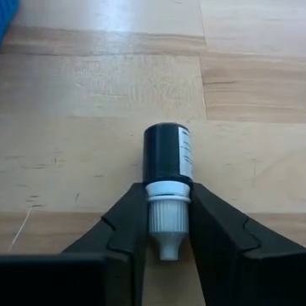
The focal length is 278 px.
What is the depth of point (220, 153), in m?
0.118
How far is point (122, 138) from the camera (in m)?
0.116
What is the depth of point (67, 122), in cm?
11.7
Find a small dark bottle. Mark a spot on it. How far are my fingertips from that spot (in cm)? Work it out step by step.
Where the fingertips would meet: at (172, 199), depth ≈ 10.9 cm
Small dark bottle: at (167, 153), depth ≈ 9.8 cm
Ahead = object depth − fingertip depth = 9.8 − 10.9 = -1.1 cm
Right of the fingertips ≈ -0.3 cm
Down from the fingertips ≈ -1.8 cm
Straight-line distance = √(ahead² + right² + down²) = √((-1.1)² + (-0.3)² + (-1.8)²) = 2.1 cm
